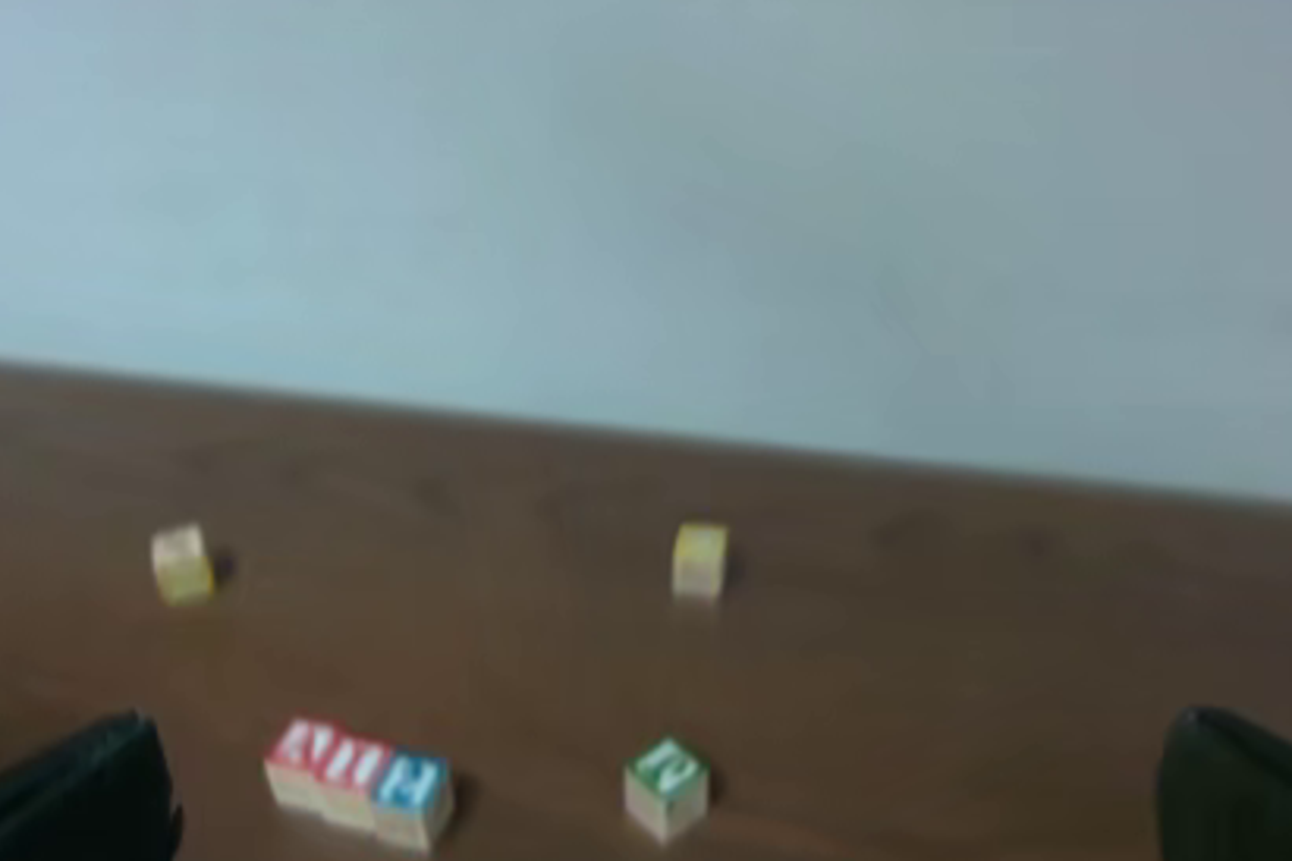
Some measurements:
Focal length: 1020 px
Before I do anything, I need to know how wide the green-bordered cube seen at (664, 777) is.
(A) 0.025 metres (B) 0.042 metres
(B)
How wide must the gripper open to fit around the block seen at (413, 793)?
(A) 0.024 metres (B) 0.009 metres (C) 0.015 metres (D) 0.039 metres
(D)
In three-dimensional space, how far apart are the block seen at (413, 793) and the green-bordered cube seen at (664, 777)?
(A) 0.120 metres (B) 0.058 metres
(A)
How much distance separates the camera from the block seen at (413, 793)?
(A) 0.124 metres (B) 0.483 metres (C) 0.244 metres
(B)
